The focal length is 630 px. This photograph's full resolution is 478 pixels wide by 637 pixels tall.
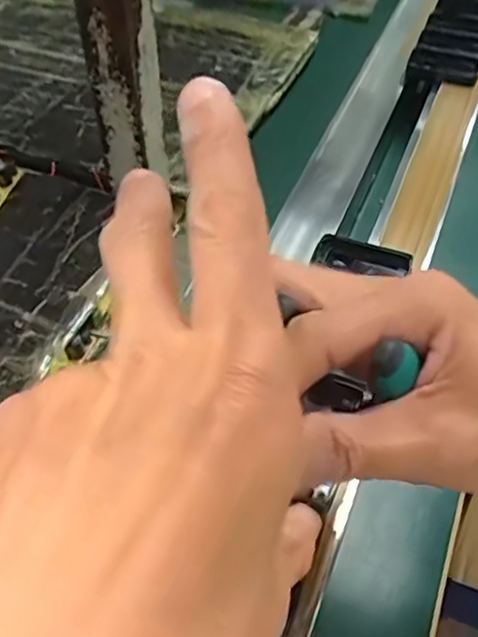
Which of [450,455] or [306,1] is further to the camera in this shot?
[306,1]

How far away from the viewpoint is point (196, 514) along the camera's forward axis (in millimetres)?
116

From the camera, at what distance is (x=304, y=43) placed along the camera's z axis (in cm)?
76.8

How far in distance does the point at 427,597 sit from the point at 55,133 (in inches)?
20.99

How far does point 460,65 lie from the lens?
657mm

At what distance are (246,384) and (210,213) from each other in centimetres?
4.7

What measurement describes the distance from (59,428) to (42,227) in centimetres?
40.7

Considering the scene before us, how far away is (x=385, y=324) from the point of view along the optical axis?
0.21 meters

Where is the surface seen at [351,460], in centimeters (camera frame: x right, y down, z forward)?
(3.6, 4.5, 19.9)

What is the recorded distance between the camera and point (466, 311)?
0.721 ft

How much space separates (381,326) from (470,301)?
0.120 feet

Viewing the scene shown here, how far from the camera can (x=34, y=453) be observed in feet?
0.42

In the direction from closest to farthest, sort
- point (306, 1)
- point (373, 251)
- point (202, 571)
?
point (202, 571), point (373, 251), point (306, 1)

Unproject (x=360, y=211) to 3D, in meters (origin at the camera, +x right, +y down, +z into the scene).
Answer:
(0.114, -0.100, 0.603)

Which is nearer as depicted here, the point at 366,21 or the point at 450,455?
the point at 450,455

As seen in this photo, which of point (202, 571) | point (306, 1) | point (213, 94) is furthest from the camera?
point (306, 1)

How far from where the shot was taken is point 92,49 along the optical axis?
0.46 meters

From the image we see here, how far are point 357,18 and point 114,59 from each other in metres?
0.50

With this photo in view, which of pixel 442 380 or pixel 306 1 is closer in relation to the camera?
pixel 442 380

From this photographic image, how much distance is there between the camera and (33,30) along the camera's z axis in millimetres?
785

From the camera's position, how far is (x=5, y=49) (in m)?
0.76

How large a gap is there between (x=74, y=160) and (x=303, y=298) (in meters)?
0.43

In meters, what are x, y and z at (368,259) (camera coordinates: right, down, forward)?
(0.097, -0.044, 0.479)
